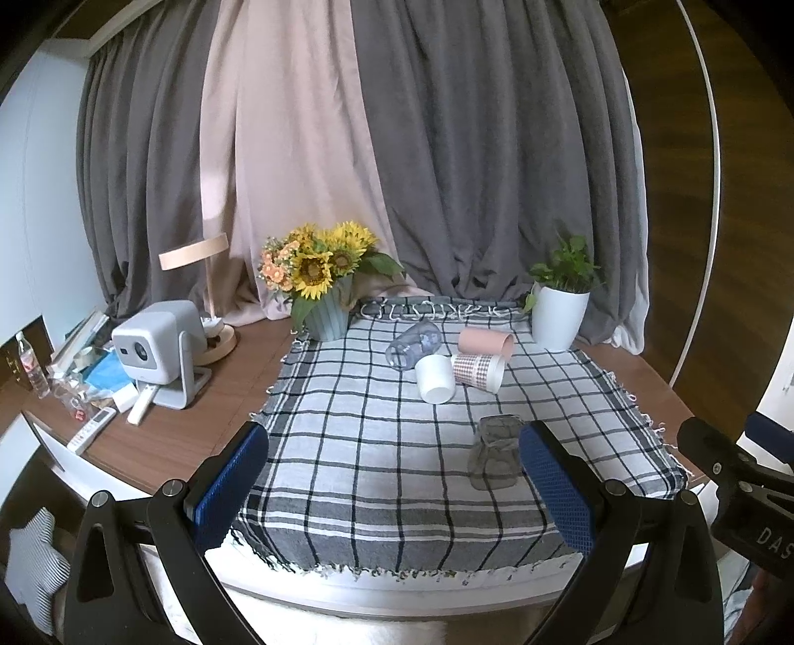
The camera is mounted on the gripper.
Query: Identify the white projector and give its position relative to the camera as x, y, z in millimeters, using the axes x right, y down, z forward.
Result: -405, 11, 414
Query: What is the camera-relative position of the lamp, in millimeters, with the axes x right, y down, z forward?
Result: -428, 5, 680
